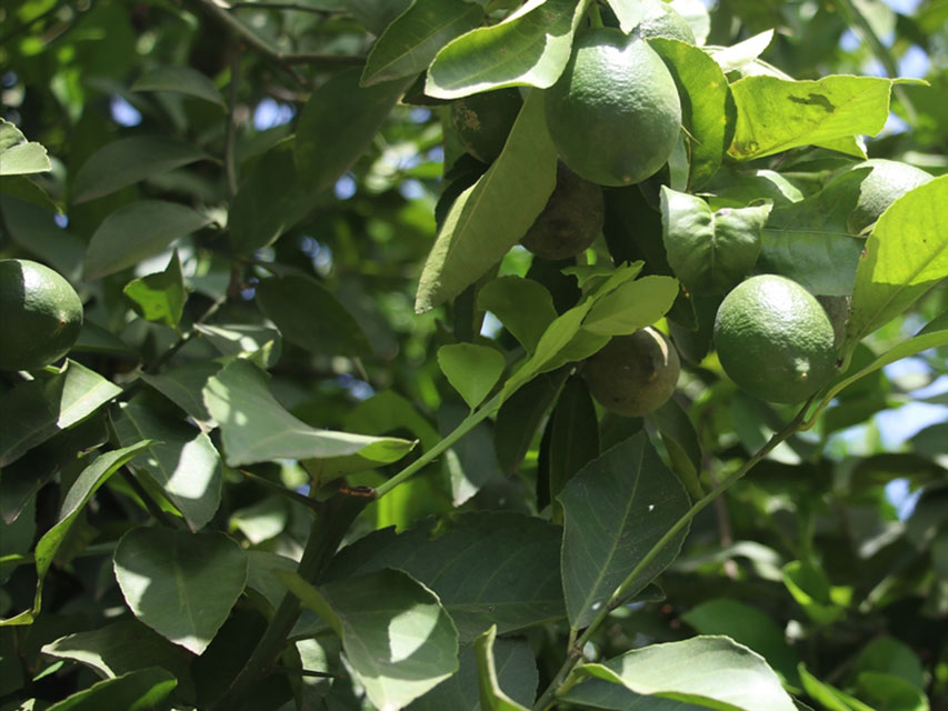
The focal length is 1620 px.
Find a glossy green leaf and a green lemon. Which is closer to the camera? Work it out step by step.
Glossy green leaf: pixel (474, 569), depth ≈ 67.6 cm
Green lemon: pixel (614, 110), depth ≈ 59.8 cm
Depths: 59.8 < 67.6
Answer: green lemon
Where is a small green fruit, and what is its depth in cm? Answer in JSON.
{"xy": [774, 339], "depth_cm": 60.7}
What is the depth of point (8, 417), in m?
0.668
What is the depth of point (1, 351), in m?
0.657
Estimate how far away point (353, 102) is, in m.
0.760
